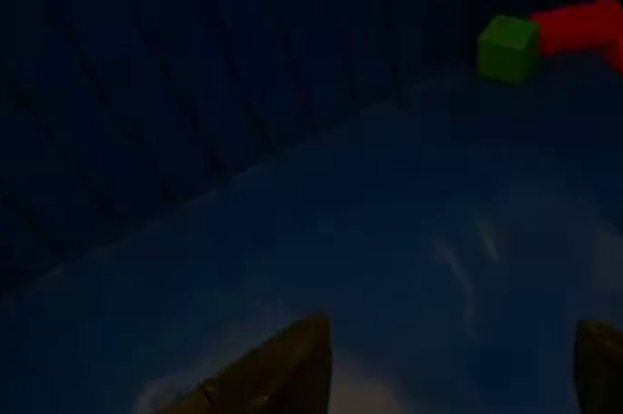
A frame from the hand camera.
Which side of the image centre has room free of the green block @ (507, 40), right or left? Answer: left
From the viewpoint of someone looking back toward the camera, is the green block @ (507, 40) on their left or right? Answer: left
